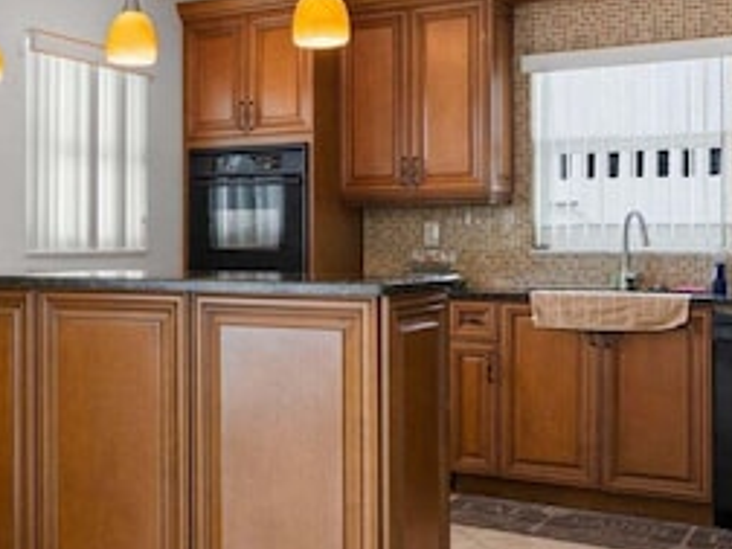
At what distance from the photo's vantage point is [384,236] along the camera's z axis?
6.29m

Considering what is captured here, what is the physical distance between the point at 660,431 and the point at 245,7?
296 cm

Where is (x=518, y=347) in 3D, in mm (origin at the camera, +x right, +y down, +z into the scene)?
(683, 332, 5274)

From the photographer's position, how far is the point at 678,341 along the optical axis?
4993 mm

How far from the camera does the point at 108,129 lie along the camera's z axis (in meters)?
5.35

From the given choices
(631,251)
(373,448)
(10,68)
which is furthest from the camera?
(631,251)

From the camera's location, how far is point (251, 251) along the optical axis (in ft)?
19.3

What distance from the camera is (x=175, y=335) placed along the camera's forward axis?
9.74 ft

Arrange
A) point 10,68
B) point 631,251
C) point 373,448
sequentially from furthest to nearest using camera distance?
point 631,251
point 10,68
point 373,448

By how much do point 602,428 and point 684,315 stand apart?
62cm

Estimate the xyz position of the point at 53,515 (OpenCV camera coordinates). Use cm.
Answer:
(-92, 72, 316)

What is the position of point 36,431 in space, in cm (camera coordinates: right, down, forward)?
(-99, 47, 319)

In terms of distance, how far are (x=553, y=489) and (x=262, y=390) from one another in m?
2.74

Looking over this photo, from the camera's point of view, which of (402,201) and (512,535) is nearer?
(512,535)

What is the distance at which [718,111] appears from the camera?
18.2 ft

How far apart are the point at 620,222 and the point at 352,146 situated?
1.41 meters

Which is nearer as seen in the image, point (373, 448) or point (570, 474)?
point (373, 448)

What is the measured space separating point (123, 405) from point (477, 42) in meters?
3.27

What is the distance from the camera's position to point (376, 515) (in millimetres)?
2760

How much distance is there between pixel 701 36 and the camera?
5.55 metres

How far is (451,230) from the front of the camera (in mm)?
6117

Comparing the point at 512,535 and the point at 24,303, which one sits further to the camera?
the point at 512,535

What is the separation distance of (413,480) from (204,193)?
3.39 metres
